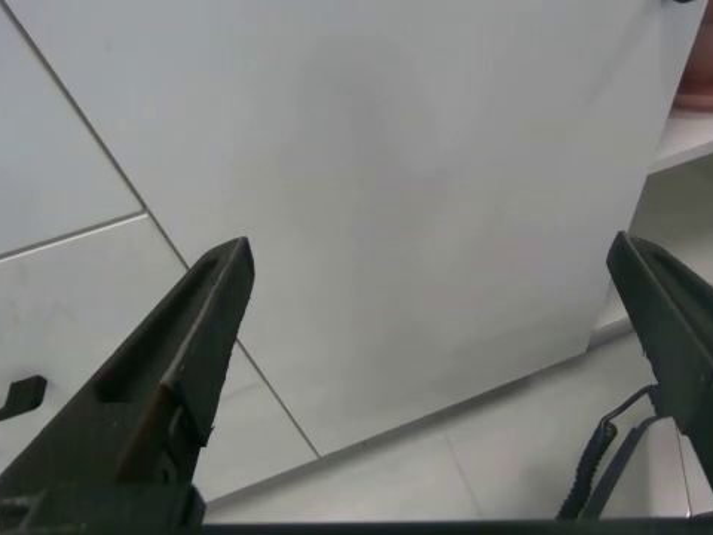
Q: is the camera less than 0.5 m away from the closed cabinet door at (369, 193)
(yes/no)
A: yes
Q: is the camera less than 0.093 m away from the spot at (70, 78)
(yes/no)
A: no
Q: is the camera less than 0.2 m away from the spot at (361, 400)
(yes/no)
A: no
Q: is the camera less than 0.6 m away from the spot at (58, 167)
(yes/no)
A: yes
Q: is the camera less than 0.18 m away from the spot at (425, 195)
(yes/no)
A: no
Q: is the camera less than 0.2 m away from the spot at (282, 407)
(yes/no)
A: no
